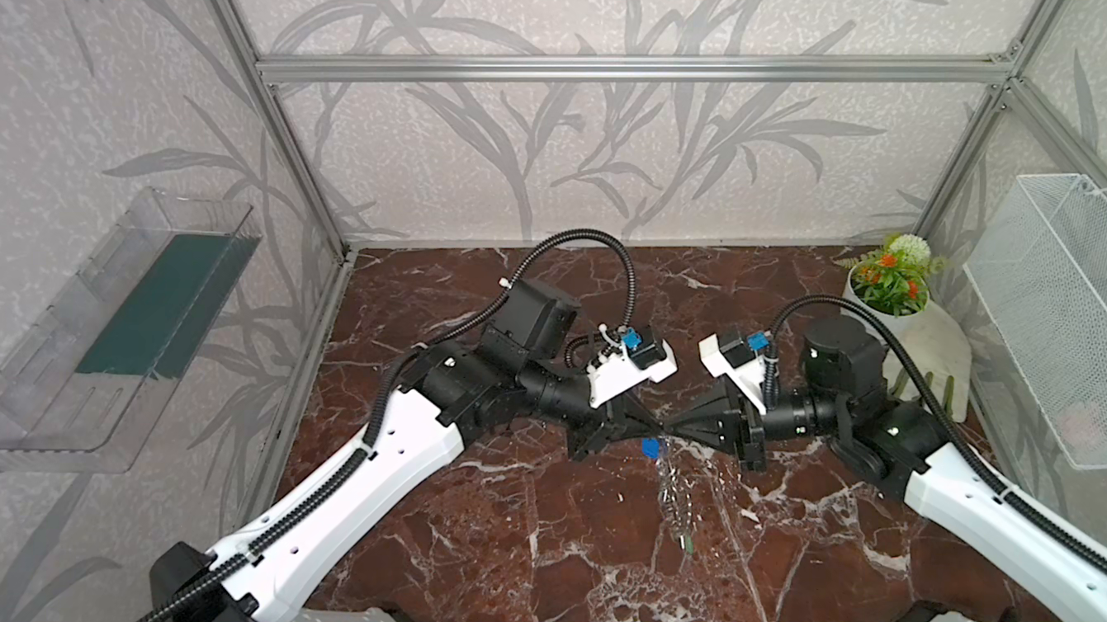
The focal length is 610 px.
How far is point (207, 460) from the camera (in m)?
0.881
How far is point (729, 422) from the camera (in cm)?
62.4
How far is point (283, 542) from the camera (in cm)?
41.6
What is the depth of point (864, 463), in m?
0.557
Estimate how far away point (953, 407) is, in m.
0.991
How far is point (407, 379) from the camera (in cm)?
50.4
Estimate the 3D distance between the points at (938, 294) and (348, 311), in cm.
115.6
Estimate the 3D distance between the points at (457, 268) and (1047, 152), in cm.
100.3
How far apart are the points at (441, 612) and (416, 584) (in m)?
0.054
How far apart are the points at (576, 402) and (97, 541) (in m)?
0.583
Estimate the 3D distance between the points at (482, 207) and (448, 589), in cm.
69.9
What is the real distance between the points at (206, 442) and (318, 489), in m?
0.584
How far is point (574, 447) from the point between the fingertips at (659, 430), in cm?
10.7
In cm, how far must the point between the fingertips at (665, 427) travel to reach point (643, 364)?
11.6
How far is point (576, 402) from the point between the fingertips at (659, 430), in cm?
11.8
